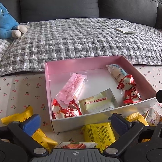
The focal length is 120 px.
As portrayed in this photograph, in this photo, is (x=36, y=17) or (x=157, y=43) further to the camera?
(x=36, y=17)

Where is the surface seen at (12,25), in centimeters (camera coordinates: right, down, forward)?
(-37.4, -31.2, 55.5)

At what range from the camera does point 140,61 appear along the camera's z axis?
0.429 meters

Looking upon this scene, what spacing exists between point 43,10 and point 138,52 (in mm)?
640

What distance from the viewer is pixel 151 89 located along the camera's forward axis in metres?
0.278

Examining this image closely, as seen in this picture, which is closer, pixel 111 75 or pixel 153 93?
pixel 153 93

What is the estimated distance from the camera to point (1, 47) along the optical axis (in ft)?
1.494

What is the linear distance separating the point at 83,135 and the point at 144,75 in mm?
306

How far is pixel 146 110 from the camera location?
27.5cm

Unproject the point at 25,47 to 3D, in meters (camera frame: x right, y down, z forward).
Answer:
(-0.202, -0.126, 0.403)

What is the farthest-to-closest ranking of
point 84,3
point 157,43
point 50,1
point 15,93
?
1. point 84,3
2. point 50,1
3. point 157,43
4. point 15,93

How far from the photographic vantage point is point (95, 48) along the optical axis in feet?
1.369

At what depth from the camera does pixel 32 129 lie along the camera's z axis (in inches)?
4.29

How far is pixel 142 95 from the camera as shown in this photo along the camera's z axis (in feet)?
1.031

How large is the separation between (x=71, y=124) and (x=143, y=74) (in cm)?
32.3

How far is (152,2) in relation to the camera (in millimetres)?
819

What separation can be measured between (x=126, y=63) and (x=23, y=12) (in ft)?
2.429

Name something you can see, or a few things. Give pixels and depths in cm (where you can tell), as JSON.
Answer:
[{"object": "blue plush toy", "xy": [2, 21], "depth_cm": 50.3}, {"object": "pink box", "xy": [86, 64], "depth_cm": 38.0}, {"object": "clear white-blue packet", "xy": [117, 73]}, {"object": "pink packet", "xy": [72, 87], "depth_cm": 28.5}, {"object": "pale green packet", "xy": [97, 103], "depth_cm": 27.1}, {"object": "checked quilt", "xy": [84, 42], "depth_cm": 42.4}]
